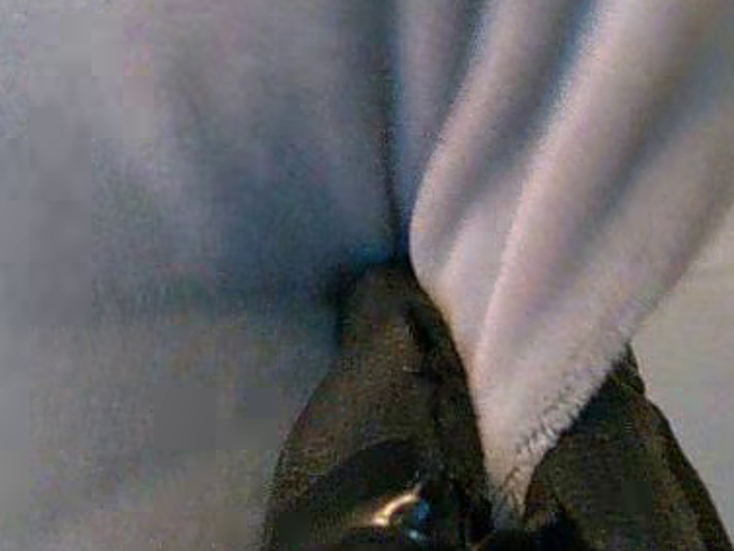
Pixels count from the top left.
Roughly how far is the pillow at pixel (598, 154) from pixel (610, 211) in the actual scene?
about 0.5 cm

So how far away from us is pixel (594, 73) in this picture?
about 6.5 cm

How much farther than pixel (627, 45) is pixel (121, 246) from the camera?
about 2.3 cm

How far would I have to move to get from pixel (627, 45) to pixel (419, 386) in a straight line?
about 3.3 cm

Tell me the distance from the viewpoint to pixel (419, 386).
about 6.5 cm

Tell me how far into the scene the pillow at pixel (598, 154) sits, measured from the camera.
about 6.5 cm

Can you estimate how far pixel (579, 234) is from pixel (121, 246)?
about 4.9 cm

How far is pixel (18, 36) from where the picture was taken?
about 8.4 cm

